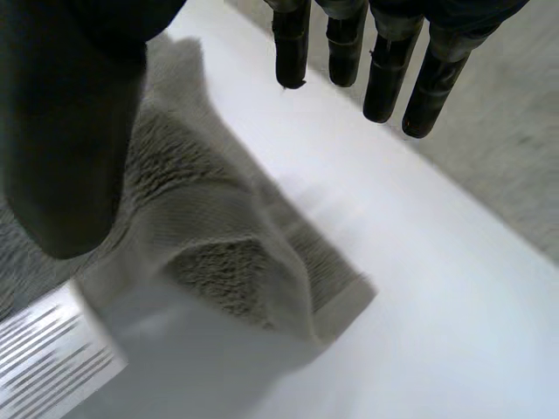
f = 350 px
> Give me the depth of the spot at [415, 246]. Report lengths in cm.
41.8
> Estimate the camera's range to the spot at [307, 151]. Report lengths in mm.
448
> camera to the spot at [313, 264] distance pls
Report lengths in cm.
34.9
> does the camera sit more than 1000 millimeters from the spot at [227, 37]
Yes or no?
No
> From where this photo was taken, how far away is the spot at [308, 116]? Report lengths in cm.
49.8
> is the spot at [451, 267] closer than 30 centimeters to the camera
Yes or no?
No
